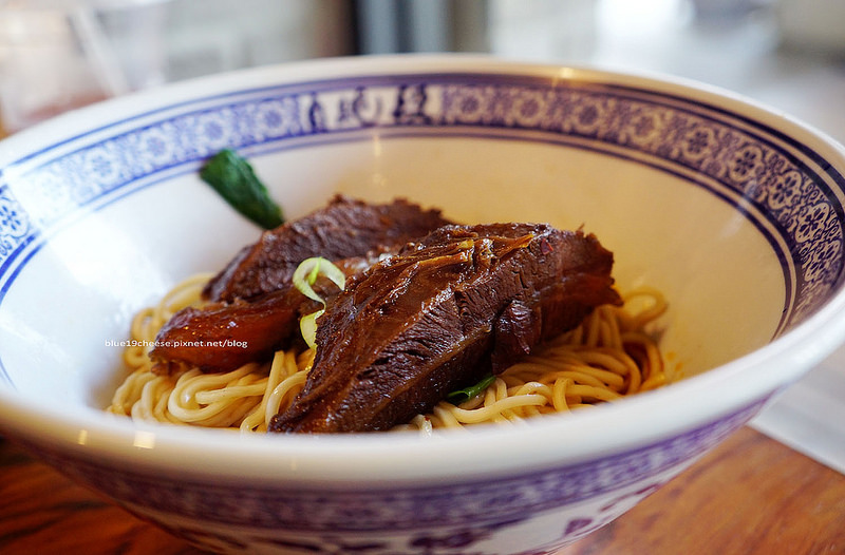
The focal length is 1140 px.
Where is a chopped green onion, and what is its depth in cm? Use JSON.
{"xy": [306, 289], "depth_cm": 26.3}
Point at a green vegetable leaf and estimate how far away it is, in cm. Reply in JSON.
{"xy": [242, 188], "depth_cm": 30.6}
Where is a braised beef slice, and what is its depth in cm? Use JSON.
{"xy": [444, 322], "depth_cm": 23.2}
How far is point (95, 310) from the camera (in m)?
0.271
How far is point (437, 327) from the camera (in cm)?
23.1
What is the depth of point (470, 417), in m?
0.242
